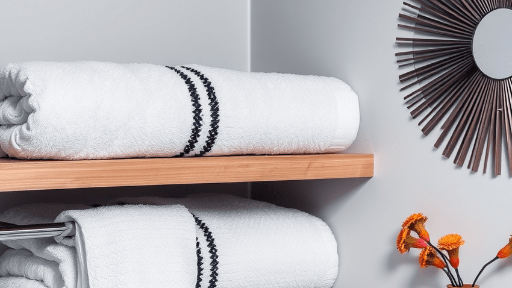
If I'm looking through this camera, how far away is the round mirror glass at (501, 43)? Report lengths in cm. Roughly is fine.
Maybe 165cm.

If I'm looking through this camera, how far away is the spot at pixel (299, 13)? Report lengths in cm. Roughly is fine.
Maybe 199cm.

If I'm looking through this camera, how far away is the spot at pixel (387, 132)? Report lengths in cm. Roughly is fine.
Maybe 184cm.

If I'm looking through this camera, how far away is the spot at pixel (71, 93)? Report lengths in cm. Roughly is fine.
Maybe 158cm.

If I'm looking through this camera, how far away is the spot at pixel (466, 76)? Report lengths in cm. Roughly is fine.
Maybe 170cm.

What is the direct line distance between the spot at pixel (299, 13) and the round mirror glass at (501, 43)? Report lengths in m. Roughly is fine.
0.43m or so.

